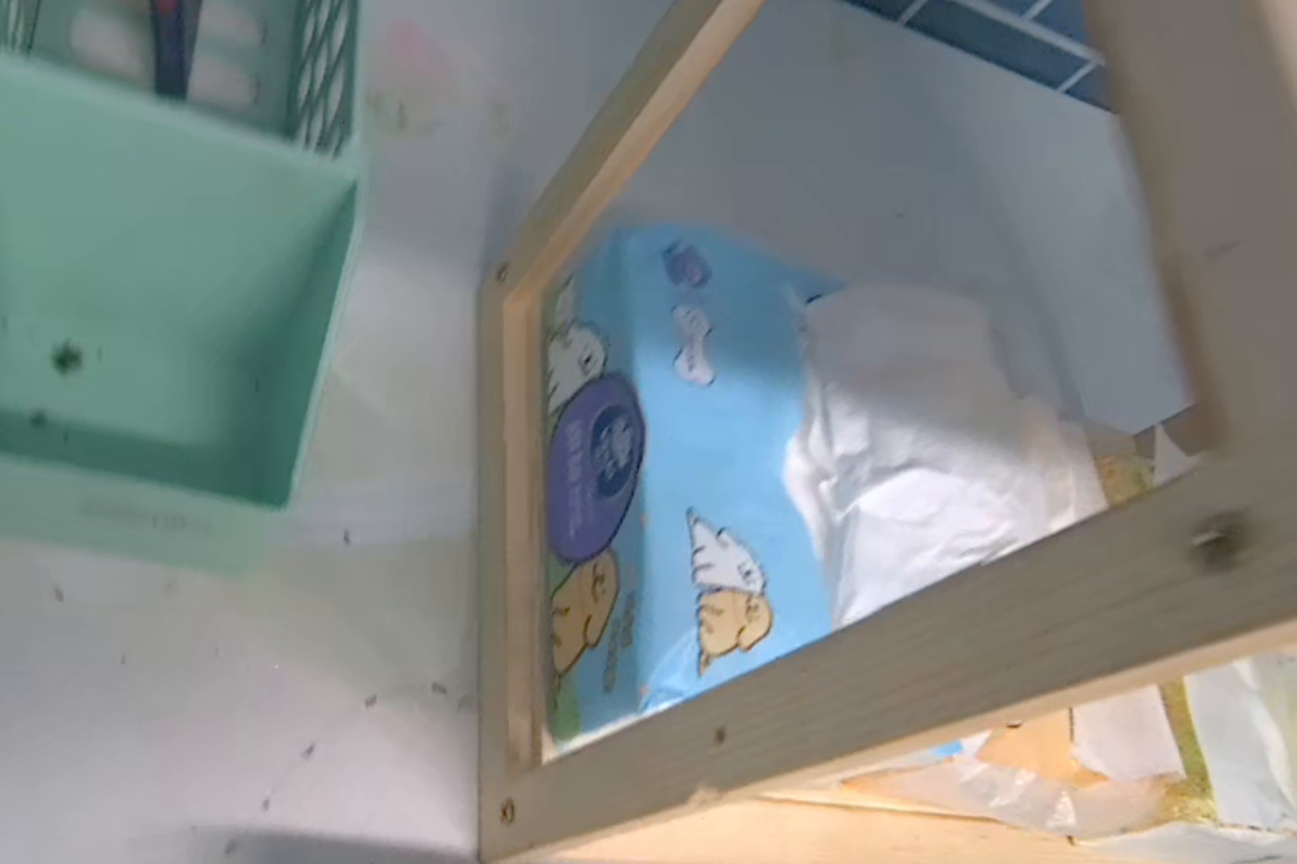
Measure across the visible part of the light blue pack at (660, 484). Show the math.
Real size ≈ 6.7 cm
Endpoints: (544, 483), (785, 486)
Size in pixels = √((785 - 544)² + (486 - 483)²) = 241 px
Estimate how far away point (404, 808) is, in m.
0.29
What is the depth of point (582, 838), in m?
0.25
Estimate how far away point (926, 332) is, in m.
0.30
